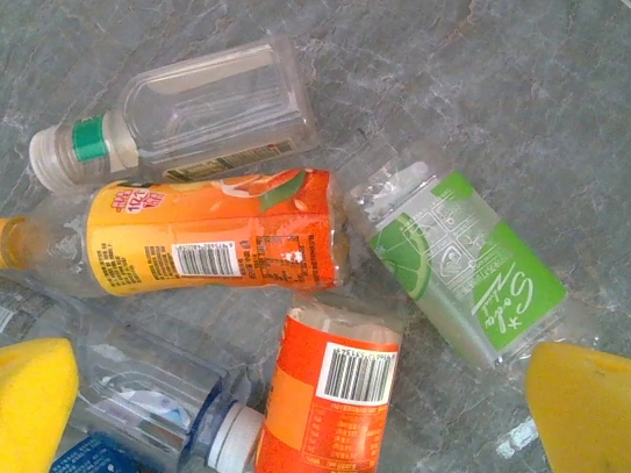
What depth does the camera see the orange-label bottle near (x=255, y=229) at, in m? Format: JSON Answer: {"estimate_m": 0.214}
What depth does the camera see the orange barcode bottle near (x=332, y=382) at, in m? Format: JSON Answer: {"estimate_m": 0.195}
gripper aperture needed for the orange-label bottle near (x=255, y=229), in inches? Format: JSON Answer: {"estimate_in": 2.0}
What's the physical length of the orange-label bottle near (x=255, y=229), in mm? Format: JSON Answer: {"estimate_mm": 125}
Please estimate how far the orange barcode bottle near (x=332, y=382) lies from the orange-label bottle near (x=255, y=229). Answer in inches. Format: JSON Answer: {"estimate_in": 3.0}
